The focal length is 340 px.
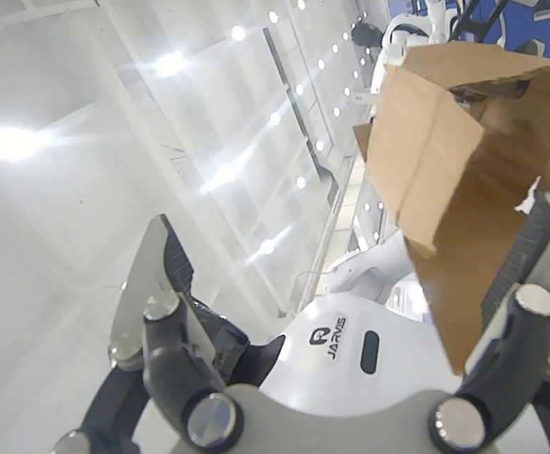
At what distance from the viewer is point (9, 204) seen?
11.712 ft

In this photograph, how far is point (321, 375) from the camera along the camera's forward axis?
470 mm

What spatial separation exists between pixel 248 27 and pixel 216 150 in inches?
102.76

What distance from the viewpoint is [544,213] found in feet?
0.28

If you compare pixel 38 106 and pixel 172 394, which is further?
pixel 38 106

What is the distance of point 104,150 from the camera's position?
4.20 m

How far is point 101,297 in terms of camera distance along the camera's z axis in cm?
409.9

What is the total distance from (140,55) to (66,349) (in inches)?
142.03

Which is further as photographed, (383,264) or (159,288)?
(383,264)

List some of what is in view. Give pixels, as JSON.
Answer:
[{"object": "carton", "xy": [467, 141]}]

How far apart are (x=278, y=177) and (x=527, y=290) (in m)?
6.09

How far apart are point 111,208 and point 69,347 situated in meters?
1.52

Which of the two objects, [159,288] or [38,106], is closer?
[159,288]

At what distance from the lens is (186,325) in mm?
92

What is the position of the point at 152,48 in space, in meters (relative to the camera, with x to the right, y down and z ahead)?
(-1.646, -2.445, 4.664)

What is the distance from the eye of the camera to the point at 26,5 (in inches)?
143.30

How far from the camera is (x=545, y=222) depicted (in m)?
0.08

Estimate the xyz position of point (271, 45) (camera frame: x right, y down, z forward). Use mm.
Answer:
(-14, -3475, 6286)
